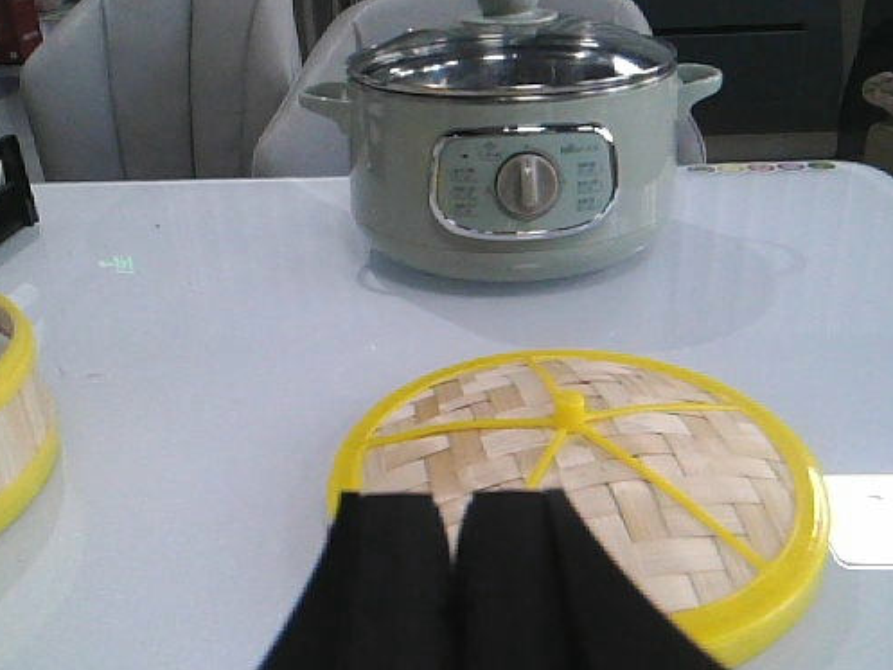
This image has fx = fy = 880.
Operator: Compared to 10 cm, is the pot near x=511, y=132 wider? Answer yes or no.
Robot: yes
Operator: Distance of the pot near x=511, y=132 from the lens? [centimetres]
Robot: Its depth is about 54.8 cm.
